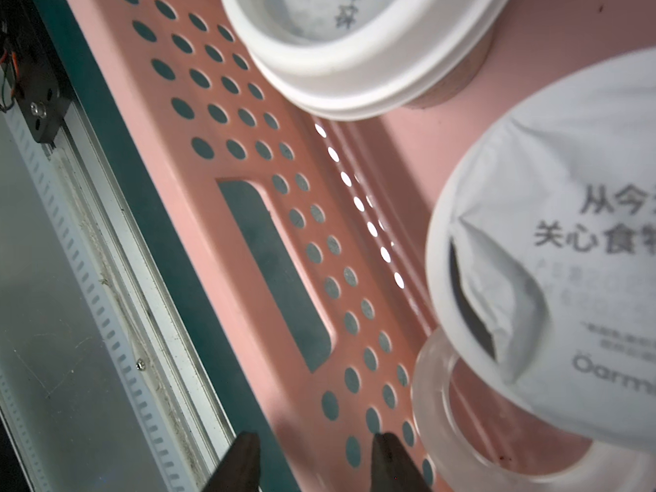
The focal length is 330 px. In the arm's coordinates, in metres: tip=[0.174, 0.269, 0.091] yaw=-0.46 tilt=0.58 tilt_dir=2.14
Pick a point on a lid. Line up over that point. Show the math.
Lid: pixel (600, 216)
Going straight down, the gripper lands at: (310, 453)
Error right in the picture ≈ 0.057 m
Error up in the picture ≈ 0.064 m
Picture right, in the arm's axes = (cos(yaw), sin(yaw)) = (cos(-0.46), sin(-0.46)) = (0.896, -0.444)
Picture up, in the arm's axes = (-sin(yaw), cos(yaw)) = (0.444, 0.896)
Move = error right × picture right + error up × picture up = 0.057 × (0.896, -0.444) + 0.064 × (0.444, 0.896) = (0.079, 0.032) m
Target = tip + move = (0.174, 0.269) + (0.079, 0.032) = (0.253, 0.301) m
Distance to move = √(0.079² + 0.032²) = 0.085 m
Lined up before moving (within 0.02 m)? 0.085 ≥ 0.02, so no
